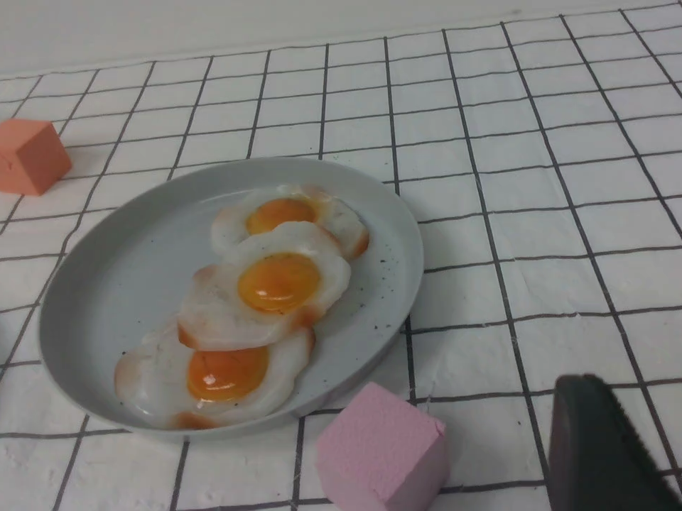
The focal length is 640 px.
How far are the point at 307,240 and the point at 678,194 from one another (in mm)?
203

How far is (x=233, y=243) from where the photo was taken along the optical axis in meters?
0.354

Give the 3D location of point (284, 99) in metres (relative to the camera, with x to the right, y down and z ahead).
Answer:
(-0.041, -0.115, 0.481)

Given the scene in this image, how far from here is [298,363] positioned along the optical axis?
288 mm

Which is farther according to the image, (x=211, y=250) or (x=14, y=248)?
(x=14, y=248)

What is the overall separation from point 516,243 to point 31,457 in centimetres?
24.4

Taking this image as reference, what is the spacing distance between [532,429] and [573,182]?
0.169 m

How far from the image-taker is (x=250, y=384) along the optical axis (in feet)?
0.923

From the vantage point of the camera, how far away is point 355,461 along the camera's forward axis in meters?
0.217

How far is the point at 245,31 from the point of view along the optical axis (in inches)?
21.41

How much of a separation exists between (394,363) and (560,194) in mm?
147

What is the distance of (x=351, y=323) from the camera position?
12.03 inches

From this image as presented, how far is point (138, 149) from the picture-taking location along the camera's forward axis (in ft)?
1.500

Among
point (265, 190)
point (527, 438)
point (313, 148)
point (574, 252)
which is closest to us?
point (527, 438)

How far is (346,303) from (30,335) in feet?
0.519

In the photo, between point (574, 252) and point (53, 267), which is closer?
point (574, 252)

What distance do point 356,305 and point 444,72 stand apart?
24.3cm

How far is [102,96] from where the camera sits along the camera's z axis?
52.5cm

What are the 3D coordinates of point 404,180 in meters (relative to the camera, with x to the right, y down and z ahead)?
(0.038, -0.045, 0.387)

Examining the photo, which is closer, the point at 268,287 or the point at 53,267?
the point at 268,287

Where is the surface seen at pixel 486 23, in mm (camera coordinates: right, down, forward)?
(119, -191, 527)

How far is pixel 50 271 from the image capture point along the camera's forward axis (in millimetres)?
371

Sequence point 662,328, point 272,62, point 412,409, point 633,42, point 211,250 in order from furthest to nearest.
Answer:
point 272,62 → point 633,42 → point 211,250 → point 662,328 → point 412,409
